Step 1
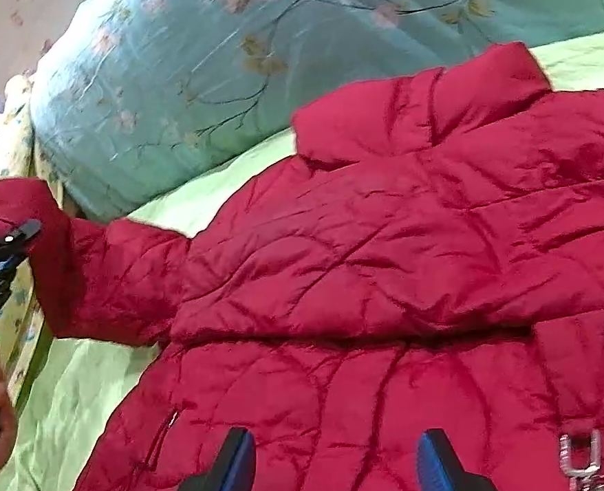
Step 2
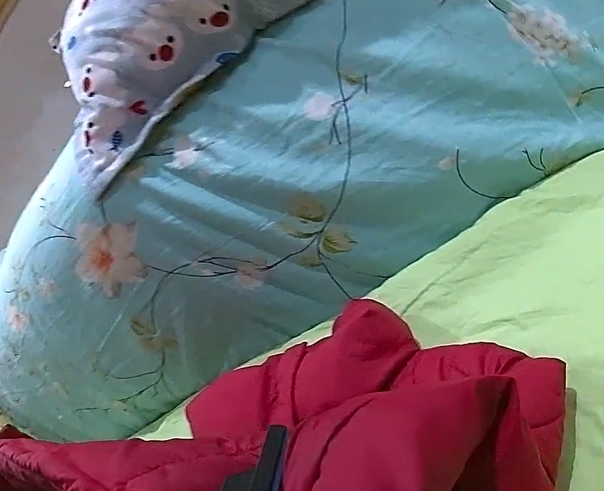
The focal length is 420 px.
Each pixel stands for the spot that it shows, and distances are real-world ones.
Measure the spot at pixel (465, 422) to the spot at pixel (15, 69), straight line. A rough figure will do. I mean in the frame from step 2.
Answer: Straight line: 87cm.
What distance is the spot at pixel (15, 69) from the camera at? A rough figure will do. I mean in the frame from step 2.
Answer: Depth: 61cm.
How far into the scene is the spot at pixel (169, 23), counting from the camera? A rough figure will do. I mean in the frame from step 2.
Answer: The spot at pixel (169, 23) sits about 39cm away.
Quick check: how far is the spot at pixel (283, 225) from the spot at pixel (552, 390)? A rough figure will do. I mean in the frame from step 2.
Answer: approx 31cm
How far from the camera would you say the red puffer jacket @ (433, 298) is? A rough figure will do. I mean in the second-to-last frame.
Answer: I'd estimate 23cm.
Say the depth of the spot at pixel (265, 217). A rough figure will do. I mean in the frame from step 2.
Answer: Looks like 44cm.
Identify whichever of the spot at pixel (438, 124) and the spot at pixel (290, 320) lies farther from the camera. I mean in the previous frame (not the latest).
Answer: Looks like the spot at pixel (438, 124).
